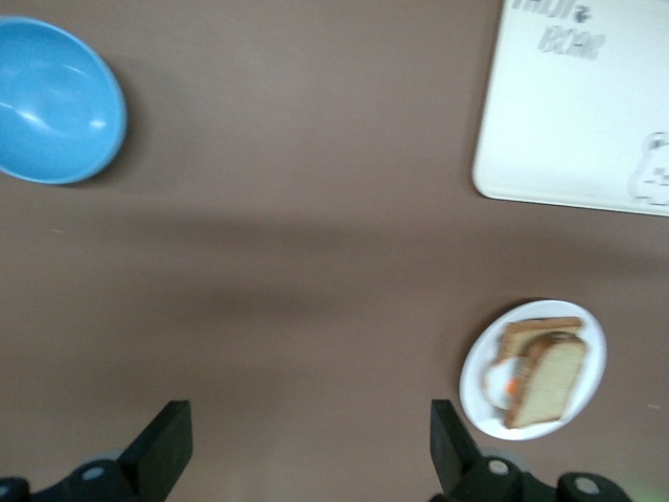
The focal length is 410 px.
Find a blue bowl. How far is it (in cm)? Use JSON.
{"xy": [61, 98], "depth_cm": 38.4}
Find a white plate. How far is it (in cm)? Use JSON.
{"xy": [484, 415], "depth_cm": 58.3}
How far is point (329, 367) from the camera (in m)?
0.532
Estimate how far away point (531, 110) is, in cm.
49.6
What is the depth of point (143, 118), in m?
0.413
